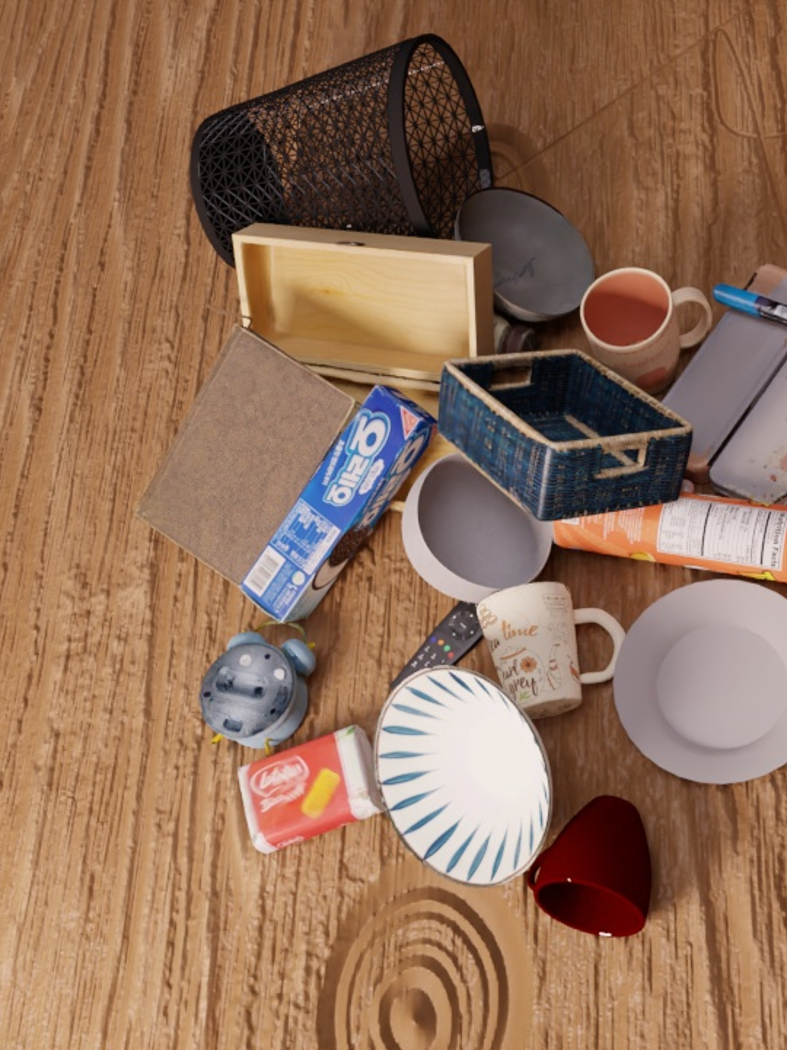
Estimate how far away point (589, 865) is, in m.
0.995
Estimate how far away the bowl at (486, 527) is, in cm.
116.9
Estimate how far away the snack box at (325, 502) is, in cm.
119.5
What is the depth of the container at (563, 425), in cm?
112.9
